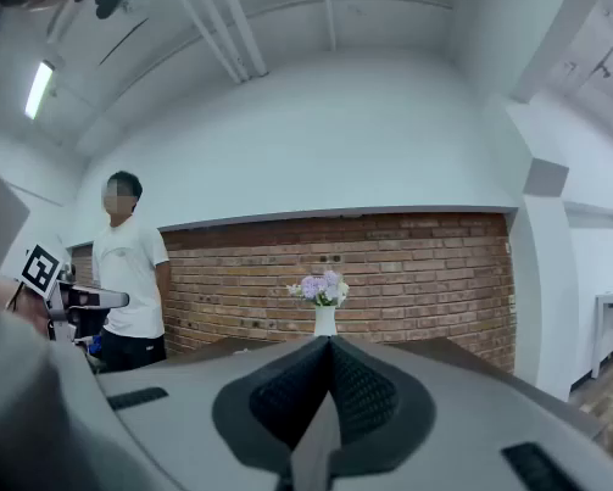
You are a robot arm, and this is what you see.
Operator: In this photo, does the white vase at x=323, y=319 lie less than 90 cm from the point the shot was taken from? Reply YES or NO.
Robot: YES
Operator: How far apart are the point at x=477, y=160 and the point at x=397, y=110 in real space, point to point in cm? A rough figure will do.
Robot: Approximately 56 cm.
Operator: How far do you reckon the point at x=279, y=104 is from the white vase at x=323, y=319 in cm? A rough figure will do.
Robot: Somewhere around 135 cm.
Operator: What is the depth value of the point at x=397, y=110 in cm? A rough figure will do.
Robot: The camera is 89 cm from the point at x=397, y=110.
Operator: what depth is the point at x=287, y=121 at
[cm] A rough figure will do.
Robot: That's 105 cm.
